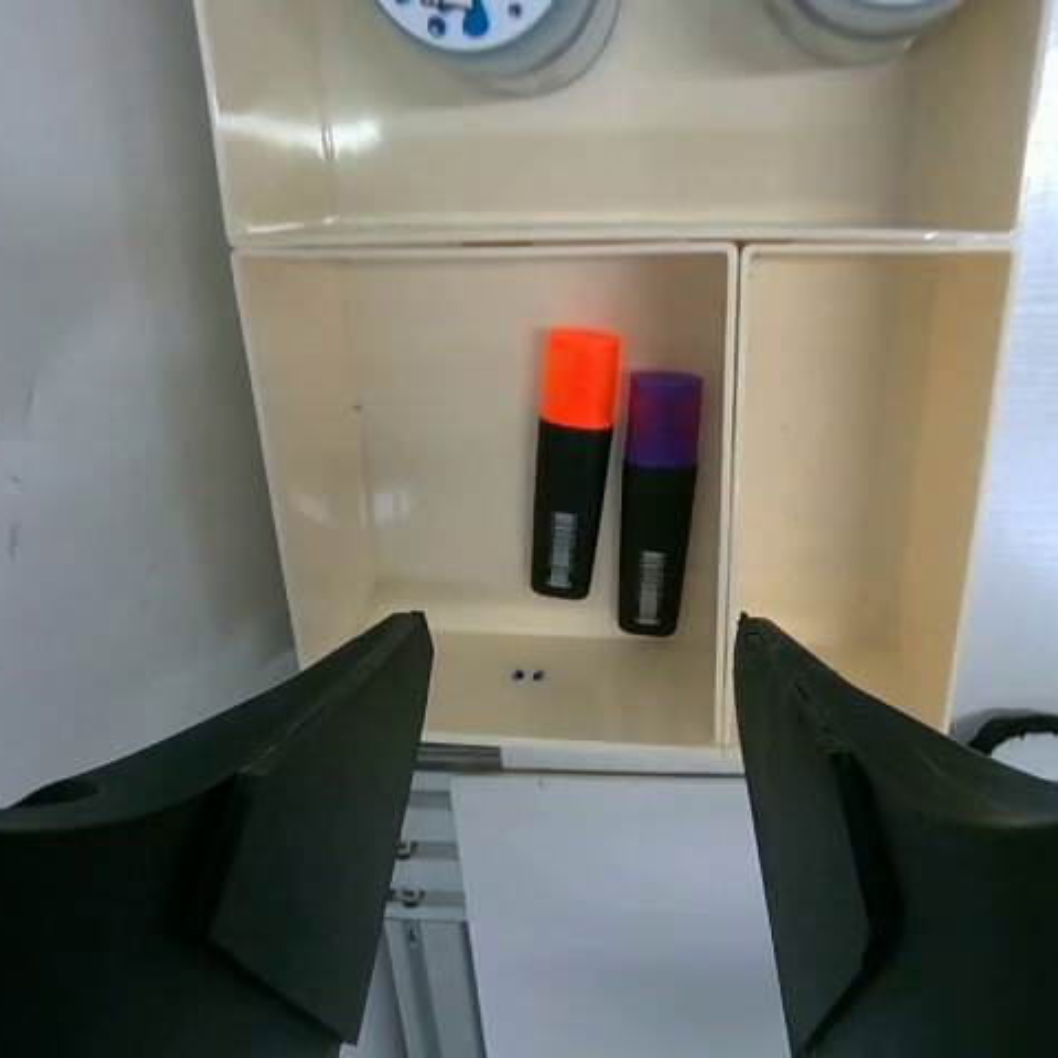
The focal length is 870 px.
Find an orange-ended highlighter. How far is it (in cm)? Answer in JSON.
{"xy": [583, 358], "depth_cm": 30.5}
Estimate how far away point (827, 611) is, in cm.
34.6
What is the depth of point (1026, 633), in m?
0.34
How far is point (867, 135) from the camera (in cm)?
28.5
